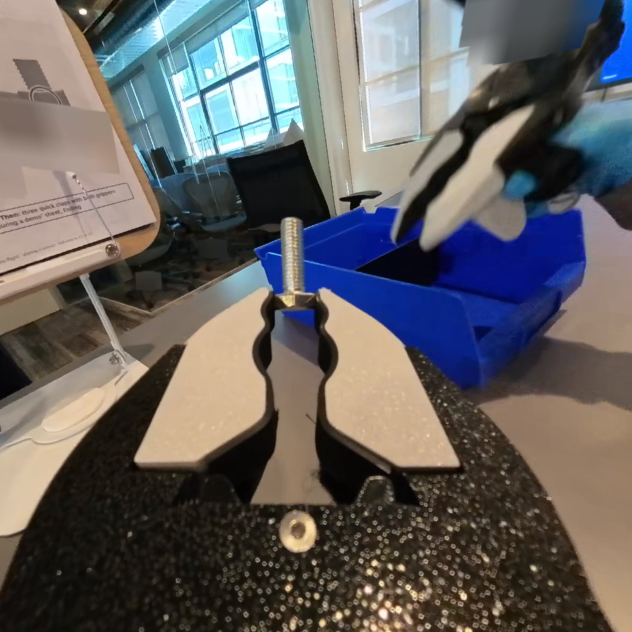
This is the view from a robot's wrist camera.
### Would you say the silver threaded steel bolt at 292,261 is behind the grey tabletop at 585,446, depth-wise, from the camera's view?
nope

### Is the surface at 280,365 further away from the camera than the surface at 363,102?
nope

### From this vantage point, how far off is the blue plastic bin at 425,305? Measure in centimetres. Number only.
23.4

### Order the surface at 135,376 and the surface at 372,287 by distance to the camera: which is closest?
surface at 372,287

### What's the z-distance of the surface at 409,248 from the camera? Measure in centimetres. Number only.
38.5

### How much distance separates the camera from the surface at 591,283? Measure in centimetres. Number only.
39.1

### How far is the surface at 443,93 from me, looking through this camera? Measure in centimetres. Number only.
343.0

